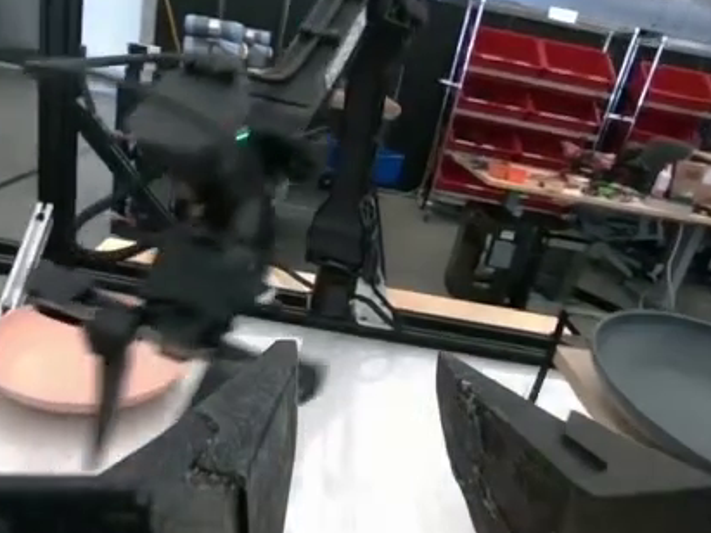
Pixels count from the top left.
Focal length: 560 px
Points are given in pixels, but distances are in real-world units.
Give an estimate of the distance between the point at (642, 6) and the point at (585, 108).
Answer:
4.5 ft
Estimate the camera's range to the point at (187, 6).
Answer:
12.7 ft
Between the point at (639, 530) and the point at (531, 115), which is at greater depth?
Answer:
the point at (531, 115)
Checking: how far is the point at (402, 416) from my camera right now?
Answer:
1.9 ft
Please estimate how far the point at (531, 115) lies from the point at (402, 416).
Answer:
12.0 ft
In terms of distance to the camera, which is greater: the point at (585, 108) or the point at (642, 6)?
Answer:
the point at (642, 6)
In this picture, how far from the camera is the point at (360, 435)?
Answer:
1.8 ft
